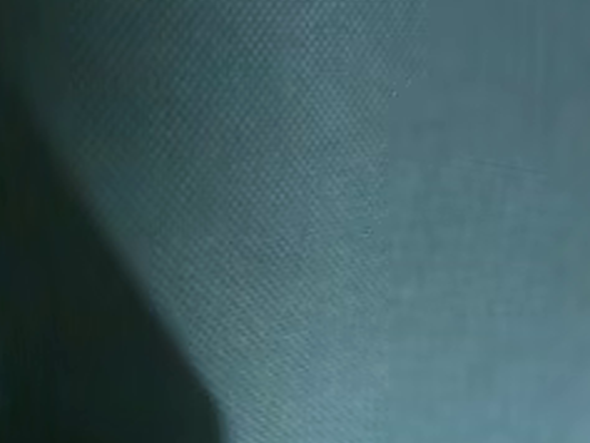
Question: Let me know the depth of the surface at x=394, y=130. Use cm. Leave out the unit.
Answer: 10.1

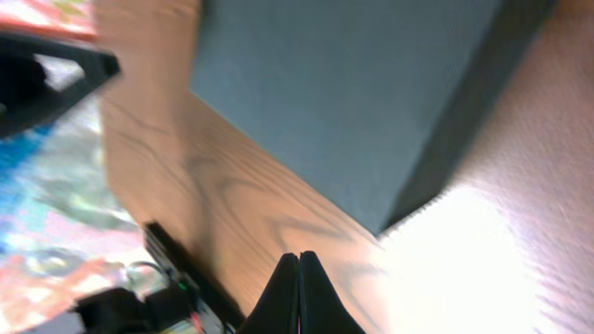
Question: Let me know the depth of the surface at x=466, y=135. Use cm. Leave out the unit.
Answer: 17.6

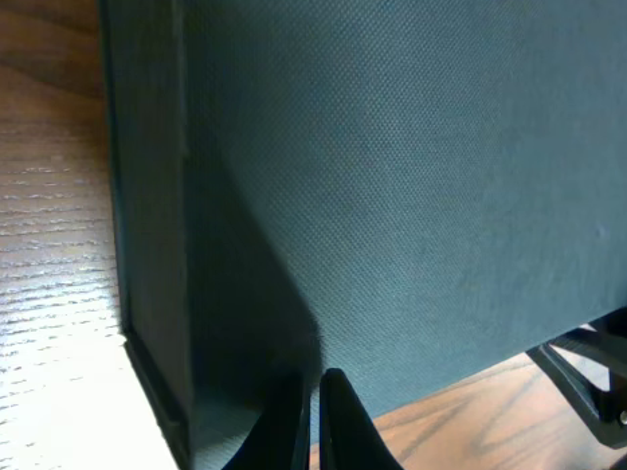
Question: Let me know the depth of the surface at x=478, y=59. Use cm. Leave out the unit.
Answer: 10.7

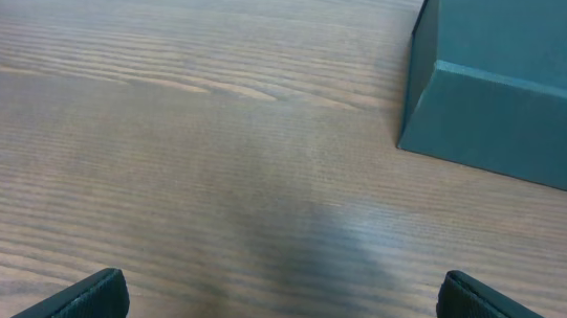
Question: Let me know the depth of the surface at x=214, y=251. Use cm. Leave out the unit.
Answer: 21.5

